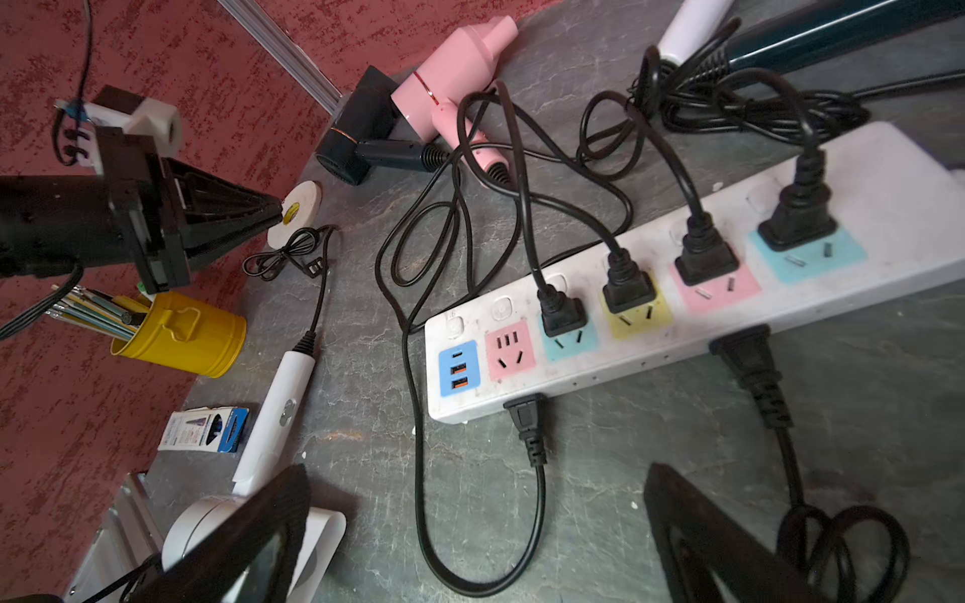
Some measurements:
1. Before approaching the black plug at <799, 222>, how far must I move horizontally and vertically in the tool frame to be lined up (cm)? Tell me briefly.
You'd move 15cm to the right and 4cm up.
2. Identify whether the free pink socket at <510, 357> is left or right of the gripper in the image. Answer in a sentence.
Measured against the claw, the free pink socket at <510, 357> lies right.
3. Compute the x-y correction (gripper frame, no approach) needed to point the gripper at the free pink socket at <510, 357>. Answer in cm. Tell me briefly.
The gripper should go 2cm to the right and 5cm down.
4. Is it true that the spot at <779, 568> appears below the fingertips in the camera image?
Yes.
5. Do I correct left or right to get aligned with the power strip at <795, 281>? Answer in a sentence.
For alignment with the power strip at <795, 281>, the direction of travel is right.
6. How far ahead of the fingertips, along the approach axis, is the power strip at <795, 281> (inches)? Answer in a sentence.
The remaining forward travel before the fingers are even with the power strip at <795, 281> is 4in.
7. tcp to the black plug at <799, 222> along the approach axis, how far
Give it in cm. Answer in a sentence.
In the pointing direction, the distance still to close between the jaws and the black plug at <799, 222> is 10cm.
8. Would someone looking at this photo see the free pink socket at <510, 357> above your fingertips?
Yes.
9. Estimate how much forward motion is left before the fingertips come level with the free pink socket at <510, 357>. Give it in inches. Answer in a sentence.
In the gripper's forward direction, the gap from the tips to the free pink socket at <510, 357> measures 5in.
